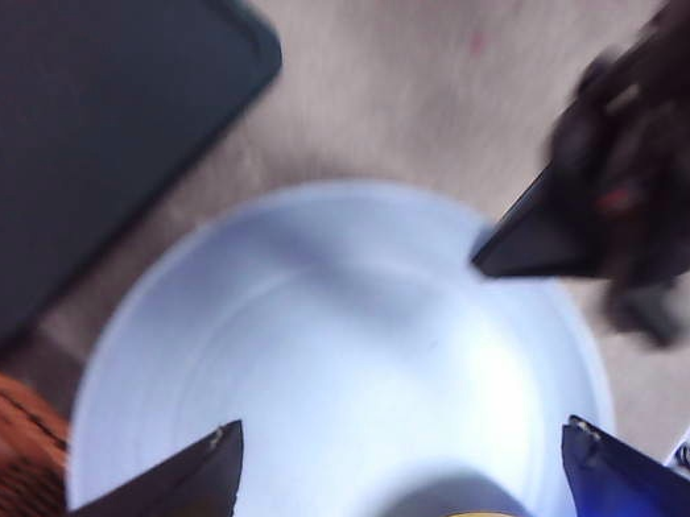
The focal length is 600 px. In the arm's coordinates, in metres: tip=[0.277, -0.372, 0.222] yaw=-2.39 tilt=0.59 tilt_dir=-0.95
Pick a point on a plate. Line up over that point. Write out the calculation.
Plate: pixel (331, 343)
Going straight down, the gripper lands at: (377, 448)
Error right in the image: about -0.025 m
Error up in the image: about 0.058 m
Image right, in the arm's axes = (cos(yaw), sin(yaw)) = (cos(-2.39), sin(-2.39)) = (-0.731, -0.683)
Image up, in the arm's axes = (-sin(yaw), cos(yaw)) = (0.683, -0.731)
Move = error right * image right + error up * image up = -0.025 * (-0.731, -0.683) + 0.058 * (0.683, -0.731) = (0.058, -0.025) m
New position = tip + move = (0.277, -0.372) + (0.058, -0.025) = (0.335, -0.397) m
Length of the move = sqrt(0.058^2 + (-0.025)^2) = 0.063 m
Lined up before the move (within 0.02 m)? 0.063 >= 0.02, so no
